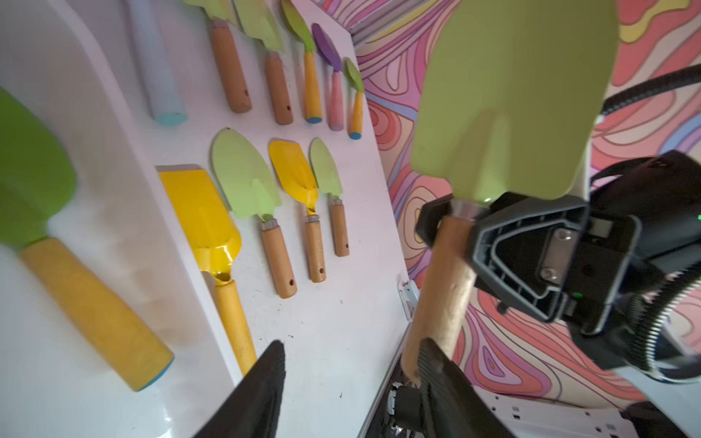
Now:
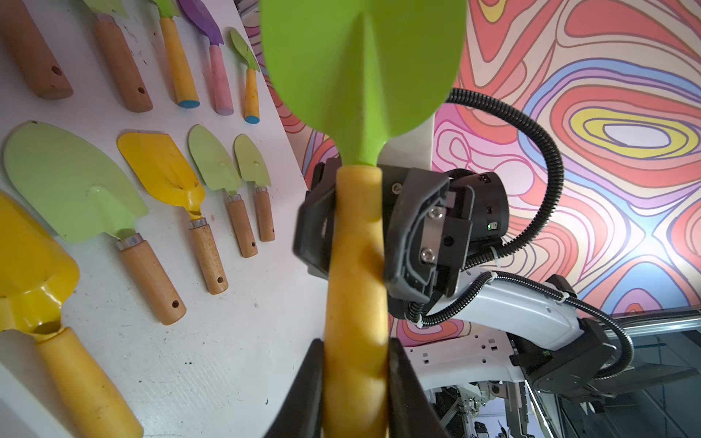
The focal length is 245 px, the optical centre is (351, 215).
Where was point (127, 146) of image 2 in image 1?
[273, 151]
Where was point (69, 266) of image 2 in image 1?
[237, 235]
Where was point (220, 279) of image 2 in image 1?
[322, 270]
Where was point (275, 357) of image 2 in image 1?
[351, 355]
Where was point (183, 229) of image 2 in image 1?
[299, 222]
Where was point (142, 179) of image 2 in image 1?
[280, 177]
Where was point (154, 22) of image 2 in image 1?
[299, 55]
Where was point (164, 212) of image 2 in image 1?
[288, 206]
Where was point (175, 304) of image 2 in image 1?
[291, 283]
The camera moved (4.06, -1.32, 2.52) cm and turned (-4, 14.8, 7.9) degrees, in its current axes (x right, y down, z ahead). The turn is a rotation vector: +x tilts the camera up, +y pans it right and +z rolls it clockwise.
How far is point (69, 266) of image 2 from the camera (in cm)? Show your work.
In image 1: (237, 235)
Lens distortion: small
With the camera's turn undone = (237, 235) rotated by (4, -14.8, -7.9) degrees = (152, 243)
Parallax in x = 152 - 69 = 83 px
Pixels from centre = 152 - 351 = -199 px
Depth = (focal length × move right - pixels from centre × move ahead) / parallax = (245 × 4.06 - (-199) × 2.52) / 83 = (994.7 - (-501.48)) / 83 = 1496.18 / 83 = 18.0 cm
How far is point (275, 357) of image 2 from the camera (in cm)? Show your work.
In image 1: (351, 355)
Lens distortion: small, but non-square pixels can throw off triangulation
Estimated depth ≈ 37.1 cm
